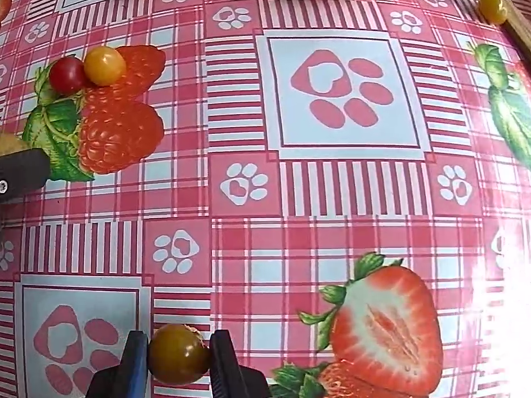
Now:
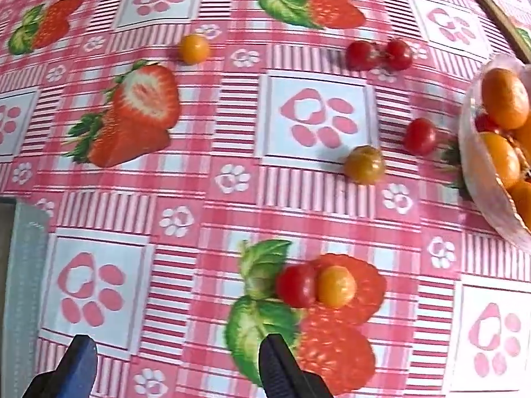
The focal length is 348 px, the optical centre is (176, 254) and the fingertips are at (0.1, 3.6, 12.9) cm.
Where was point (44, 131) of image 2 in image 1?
out of view
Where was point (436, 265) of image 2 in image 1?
[225, 27]
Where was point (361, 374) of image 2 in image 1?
[148, 140]
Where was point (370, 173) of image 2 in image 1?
out of view
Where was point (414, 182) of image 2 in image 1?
out of view
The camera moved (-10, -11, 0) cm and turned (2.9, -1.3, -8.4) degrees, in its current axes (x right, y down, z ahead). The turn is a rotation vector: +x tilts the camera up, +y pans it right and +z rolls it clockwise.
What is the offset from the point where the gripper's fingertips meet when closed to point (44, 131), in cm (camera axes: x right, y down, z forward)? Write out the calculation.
Same point in image 1: out of view, so can't triangulate
Estimated depth ≈ 24.2 cm
Right of the camera ≈ -10.2 cm
Down from the camera ≈ -9.5 cm
From the fingertips = (right, down, depth) - fingertips = (-10.2, -9.5, 24.2) - (0.1, 3.6, 12.9) = (-10.3, -13.1, 11.3) cm
Between the fingers? no
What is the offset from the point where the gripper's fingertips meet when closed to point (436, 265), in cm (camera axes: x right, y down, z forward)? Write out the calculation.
Same point in image 1: (225, 27)
Lens distortion: too large to triangulate
Estimated depth ≈ 15.4 cm
Right of the camera ≈ 14.5 cm
Down from the camera ≈ 0.6 cm
From the fingertips = (right, down, depth) - fingertips = (14.5, 0.6, 15.4) - (0.1, 3.6, 12.9) = (14.4, -3.0, 2.5) cm
Between the fingers? no
